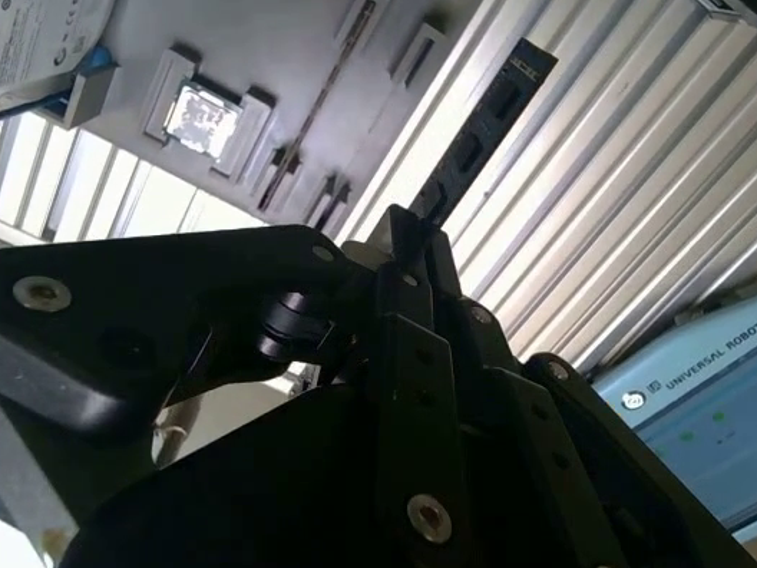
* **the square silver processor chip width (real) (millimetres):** 37
